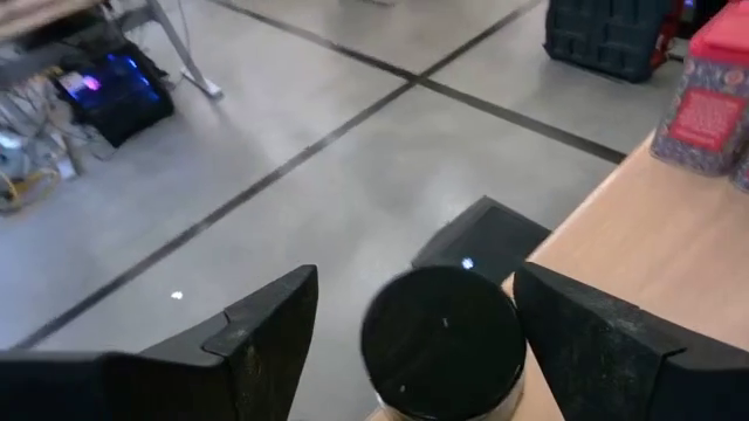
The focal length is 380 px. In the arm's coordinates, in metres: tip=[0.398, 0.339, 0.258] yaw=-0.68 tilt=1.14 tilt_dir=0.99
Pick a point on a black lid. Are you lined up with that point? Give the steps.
Black lid: at (442, 350)
Going straight down, the gripper lands at: (412, 281)
Offset right in the image ≈ 0.006 m
Offset up in the image ≈ -0.020 m
Image right, in the arm's axes = (cos(yaw), sin(yaw)) = (cos(-0.68), sin(-0.68)) = (0.778, -0.629)
Image up, in the arm's axes = (-sin(yaw), cos(yaw)) = (0.629, 0.778)
Move = offset right · image right + offset up · image up = 0.006 · (0.778, -0.629) + (-0.020) · (0.629, 0.778) = (-0.008, -0.019) m
New position = tip + move = (0.398, 0.339) + (-0.008, -0.019) = (0.390, 0.320) m
Distance to move = √((-0.008)² + (-0.019)²) = 0.021 m
Lined up (within 0.02 m)? 0.021 ≥ 0.02, so no
